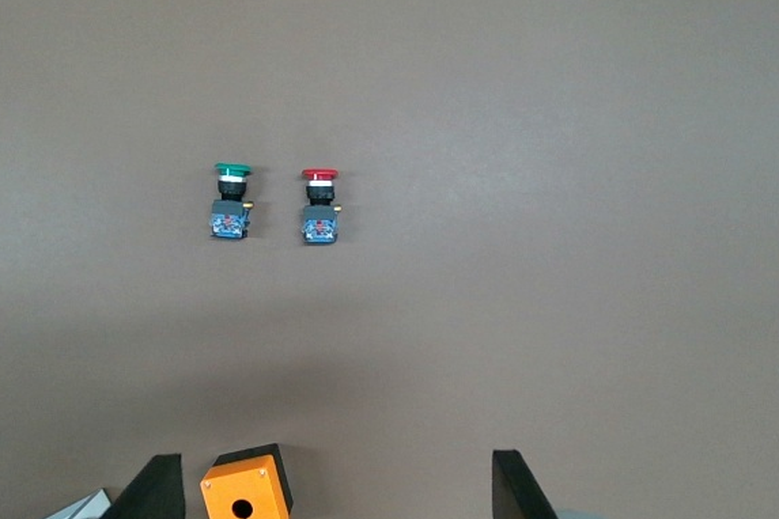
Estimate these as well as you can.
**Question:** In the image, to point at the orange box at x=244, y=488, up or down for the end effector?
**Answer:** Down

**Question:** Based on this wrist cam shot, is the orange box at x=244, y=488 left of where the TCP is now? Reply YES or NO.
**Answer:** YES

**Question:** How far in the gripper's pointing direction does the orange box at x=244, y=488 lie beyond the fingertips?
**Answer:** 35.8 cm

